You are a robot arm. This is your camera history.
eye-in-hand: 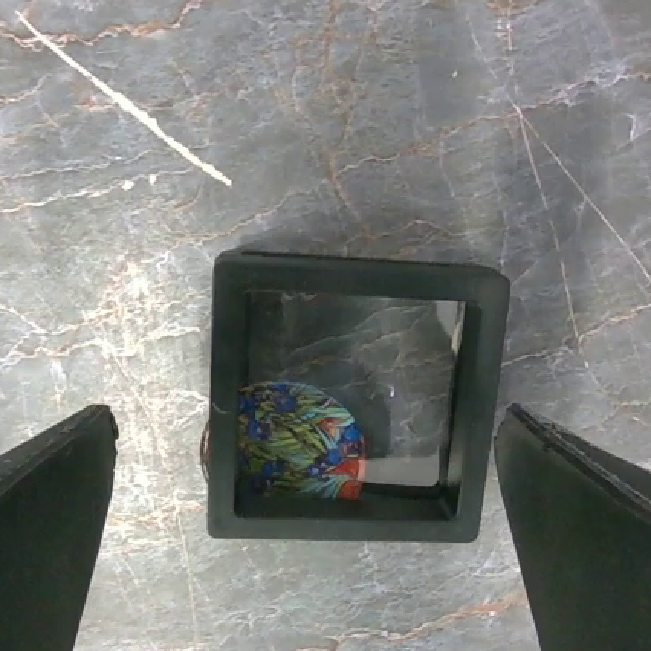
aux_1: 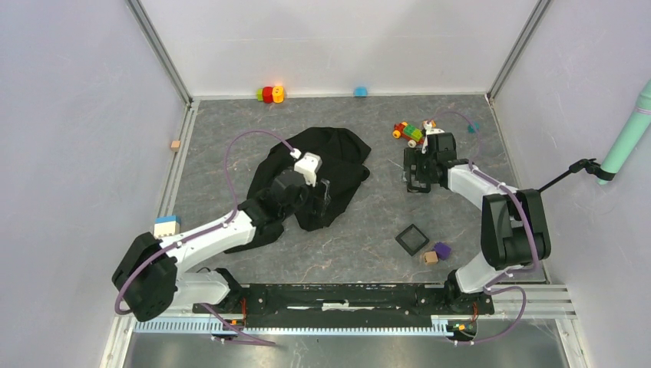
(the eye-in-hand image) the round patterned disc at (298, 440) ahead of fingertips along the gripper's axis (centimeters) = 0.6
